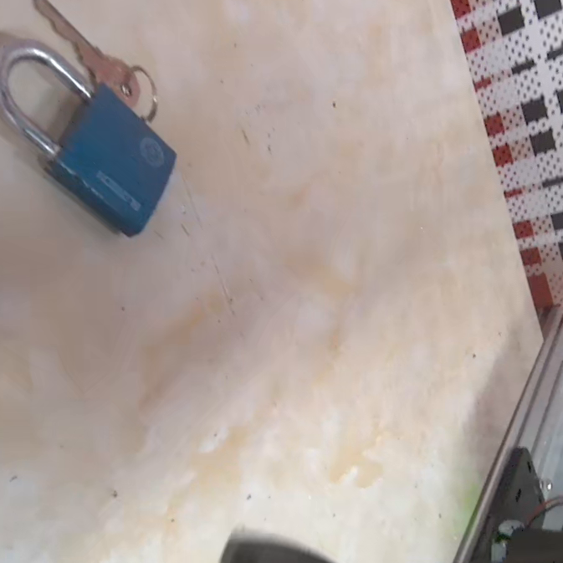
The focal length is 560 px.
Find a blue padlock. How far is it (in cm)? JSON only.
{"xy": [110, 159], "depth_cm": 19.1}
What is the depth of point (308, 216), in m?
0.29
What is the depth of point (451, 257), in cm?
42.5
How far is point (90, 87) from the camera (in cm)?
19.4
